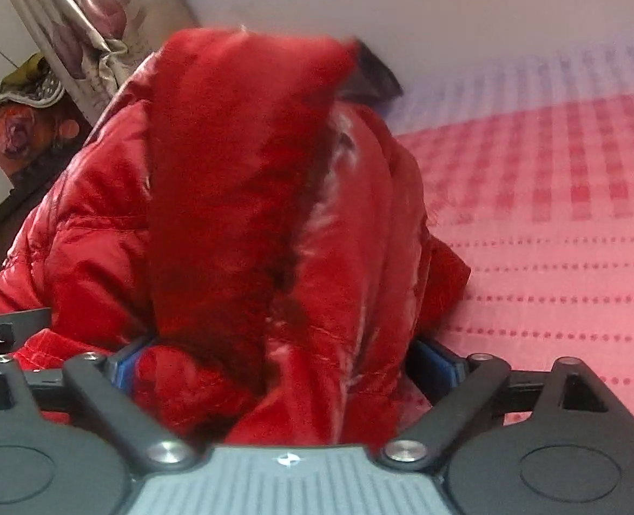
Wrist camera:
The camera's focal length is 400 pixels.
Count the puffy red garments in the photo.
Just one
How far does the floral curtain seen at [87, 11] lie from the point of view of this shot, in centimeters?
50.7
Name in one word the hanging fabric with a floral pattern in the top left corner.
Curtain
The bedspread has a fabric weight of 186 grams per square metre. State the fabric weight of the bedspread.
186 grams per square metre
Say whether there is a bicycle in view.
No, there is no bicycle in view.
